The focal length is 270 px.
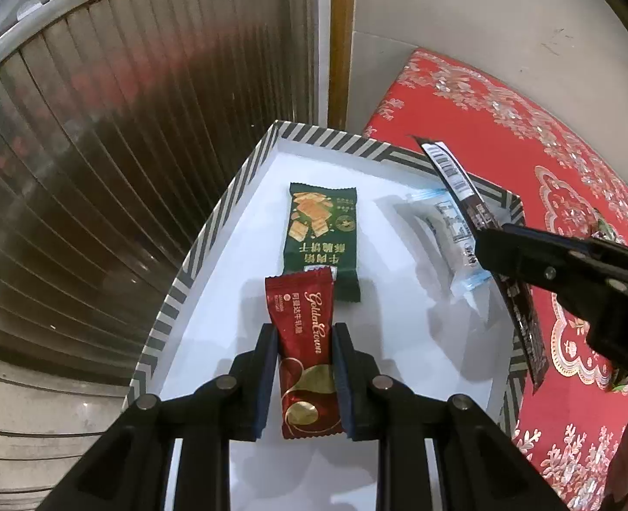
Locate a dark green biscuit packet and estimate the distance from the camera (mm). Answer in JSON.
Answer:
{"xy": [322, 233], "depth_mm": 181}

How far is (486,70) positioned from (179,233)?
711 millimetres

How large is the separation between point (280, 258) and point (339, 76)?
0.587 m

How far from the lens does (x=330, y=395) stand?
109mm

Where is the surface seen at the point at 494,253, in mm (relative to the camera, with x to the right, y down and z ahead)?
(78, -2, 95)

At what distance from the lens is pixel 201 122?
288mm

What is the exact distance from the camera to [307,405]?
4.23 inches

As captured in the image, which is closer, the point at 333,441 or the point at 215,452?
the point at 215,452

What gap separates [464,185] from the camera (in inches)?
4.27

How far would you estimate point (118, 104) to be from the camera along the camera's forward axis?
0.166 metres

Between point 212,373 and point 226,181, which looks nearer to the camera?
point 212,373

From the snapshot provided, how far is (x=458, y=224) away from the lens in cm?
16.9

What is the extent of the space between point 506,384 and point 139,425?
19.6 cm

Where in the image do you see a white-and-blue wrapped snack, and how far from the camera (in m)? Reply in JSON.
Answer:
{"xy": [449, 233], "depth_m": 0.169}

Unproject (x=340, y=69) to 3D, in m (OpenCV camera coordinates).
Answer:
(0.069, -0.453, 0.532)

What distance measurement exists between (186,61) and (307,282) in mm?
279

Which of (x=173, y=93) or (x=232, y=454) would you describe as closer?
(x=232, y=454)

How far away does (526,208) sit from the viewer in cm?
22.0

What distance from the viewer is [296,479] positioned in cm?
11.8
